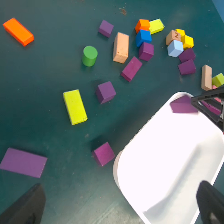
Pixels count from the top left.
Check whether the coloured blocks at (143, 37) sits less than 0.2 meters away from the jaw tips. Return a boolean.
false
